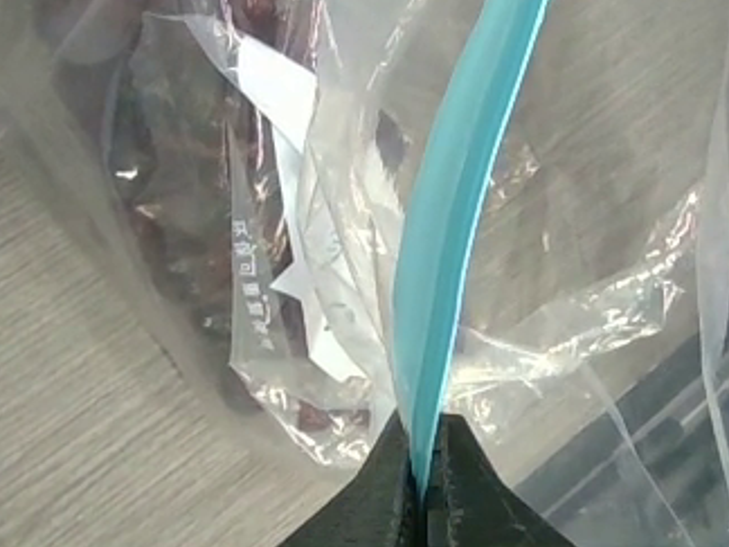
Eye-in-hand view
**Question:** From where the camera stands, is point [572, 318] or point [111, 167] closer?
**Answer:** point [111, 167]

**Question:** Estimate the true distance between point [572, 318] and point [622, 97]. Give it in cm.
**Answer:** 9.9 centimeters

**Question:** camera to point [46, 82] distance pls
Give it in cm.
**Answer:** 25.1 centimeters

